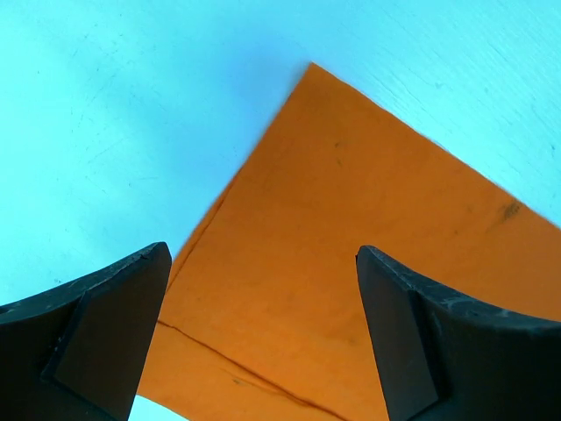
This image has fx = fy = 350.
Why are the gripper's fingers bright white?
They aren't; they're black.

Kindly provide the distance between pixel <230, 299> and the point at pixel <351, 238>. I need it in millimeters. Reply in plain English.
About 121 mm.

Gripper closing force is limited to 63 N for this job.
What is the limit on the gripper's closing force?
63 N

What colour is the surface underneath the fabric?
Light blue

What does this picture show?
Two dark gripper fingers are above a piece of orange cloth lying on a pale blue surface.

